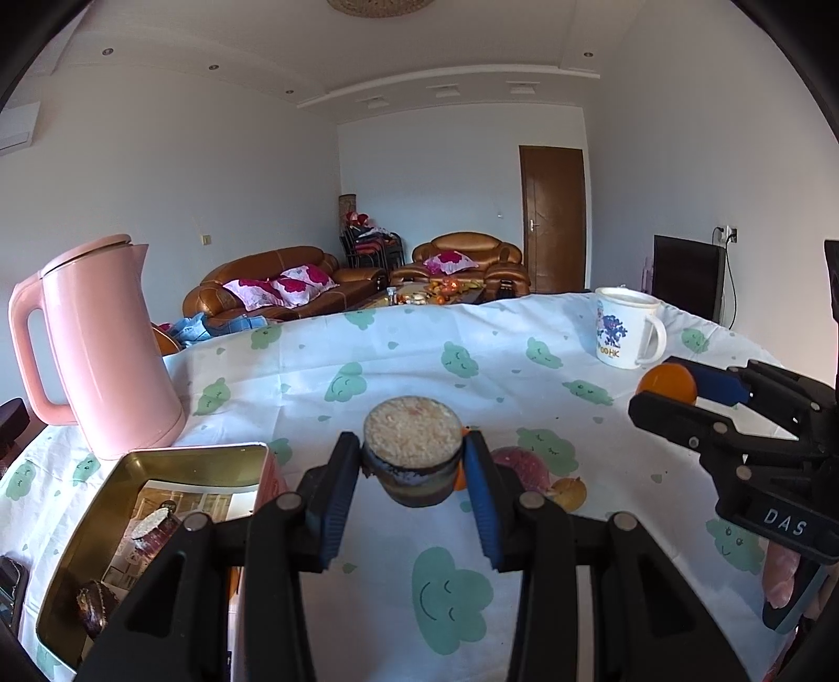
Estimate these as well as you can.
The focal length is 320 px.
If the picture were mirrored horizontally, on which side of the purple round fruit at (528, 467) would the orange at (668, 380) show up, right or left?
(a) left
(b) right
(a) left

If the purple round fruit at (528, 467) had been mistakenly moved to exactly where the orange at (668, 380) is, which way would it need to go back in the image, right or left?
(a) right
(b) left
(b) left

